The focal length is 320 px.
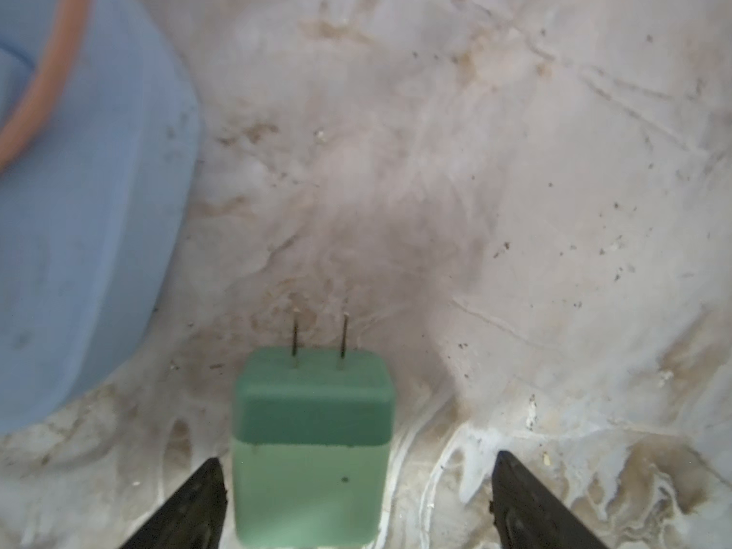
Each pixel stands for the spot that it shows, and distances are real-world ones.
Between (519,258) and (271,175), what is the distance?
8.0 cm

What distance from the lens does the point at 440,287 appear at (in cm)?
10.4

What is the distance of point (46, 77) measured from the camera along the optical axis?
0.185 feet

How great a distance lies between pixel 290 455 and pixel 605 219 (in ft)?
0.379

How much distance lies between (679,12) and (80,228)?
16.4cm

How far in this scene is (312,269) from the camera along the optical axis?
98mm

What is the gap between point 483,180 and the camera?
10.1 centimetres

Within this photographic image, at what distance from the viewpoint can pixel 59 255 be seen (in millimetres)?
62

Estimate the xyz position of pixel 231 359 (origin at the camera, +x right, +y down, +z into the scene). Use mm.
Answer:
(-42, 25, 99)

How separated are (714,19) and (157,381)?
0.195 meters

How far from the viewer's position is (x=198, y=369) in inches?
3.85

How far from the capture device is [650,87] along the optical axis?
103mm

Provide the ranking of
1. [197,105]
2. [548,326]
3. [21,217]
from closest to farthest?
[21,217] < [197,105] < [548,326]

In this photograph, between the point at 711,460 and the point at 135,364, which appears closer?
the point at 135,364

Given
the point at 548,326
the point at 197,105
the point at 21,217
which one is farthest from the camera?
the point at 548,326

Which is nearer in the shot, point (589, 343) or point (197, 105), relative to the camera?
point (197, 105)

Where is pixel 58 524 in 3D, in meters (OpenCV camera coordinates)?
(-0.102, 0.077, 0.100)

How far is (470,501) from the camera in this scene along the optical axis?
0.386 ft

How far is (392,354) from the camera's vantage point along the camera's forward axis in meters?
0.105

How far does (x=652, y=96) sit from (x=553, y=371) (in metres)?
0.085

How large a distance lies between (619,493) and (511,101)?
14.0cm

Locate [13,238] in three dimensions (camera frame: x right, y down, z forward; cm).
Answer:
(-6.8, -0.7, 6.0)

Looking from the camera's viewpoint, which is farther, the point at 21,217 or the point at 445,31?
the point at 445,31
